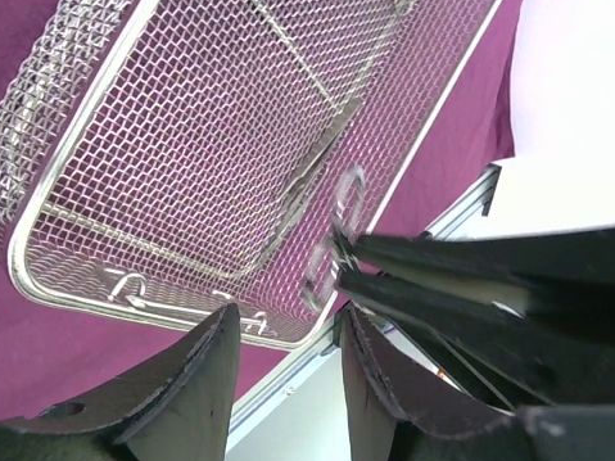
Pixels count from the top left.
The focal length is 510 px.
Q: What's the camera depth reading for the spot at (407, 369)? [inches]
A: 3.7
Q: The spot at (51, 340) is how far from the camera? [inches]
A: 10.9
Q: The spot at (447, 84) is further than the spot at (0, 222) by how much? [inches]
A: 8.4
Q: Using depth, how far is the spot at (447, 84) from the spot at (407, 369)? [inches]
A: 13.5
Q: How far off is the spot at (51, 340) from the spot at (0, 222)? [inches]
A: 4.8
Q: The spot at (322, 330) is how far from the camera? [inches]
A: 21.9
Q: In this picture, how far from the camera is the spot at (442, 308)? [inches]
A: 6.5
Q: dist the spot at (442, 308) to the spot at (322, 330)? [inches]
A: 15.8
